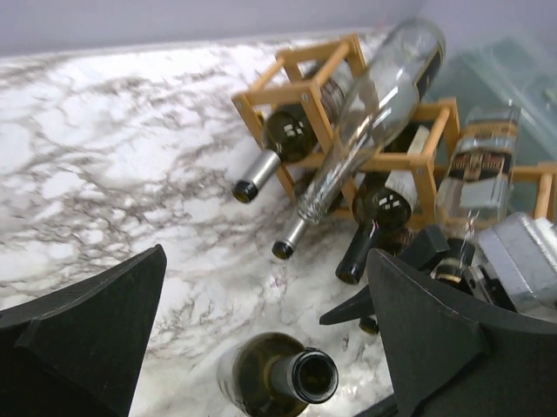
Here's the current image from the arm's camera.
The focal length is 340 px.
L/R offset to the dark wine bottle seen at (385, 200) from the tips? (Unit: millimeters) 134 mm right.
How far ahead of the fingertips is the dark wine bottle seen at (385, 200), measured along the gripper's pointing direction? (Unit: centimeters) About 19.5 cm.
